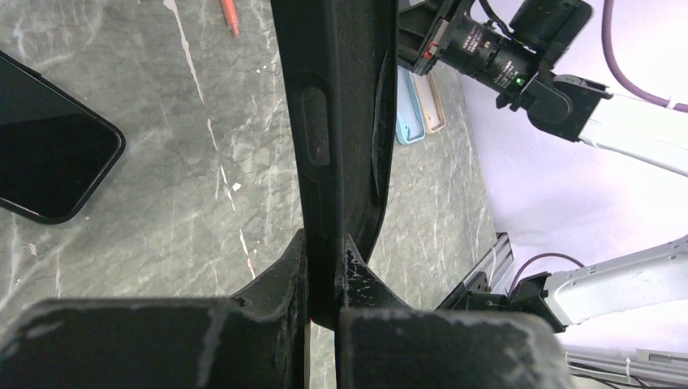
Compared with the spot at [493, 260], is the spot at [543, 101] closer to the camera?
Yes
For this image, is the spot at [108, 188] less than 16 centimetres away from the camera?
No
From where the camera stands, is the spot at [610, 224] or the spot at [211, 71] closer?
The spot at [211, 71]
I want to know how far the spot at [571, 349] is from the camera. Measure in centimeters. Don't use digits.
Seventy-eight centimetres
Range to the spot at [208, 262] in centimeters? Don't use digits.
Twenty-eight centimetres
Distance between the spot at [208, 262] and the spot at [610, 224] please
Measure in centimeters. Don't use digits.
Seventy-five centimetres
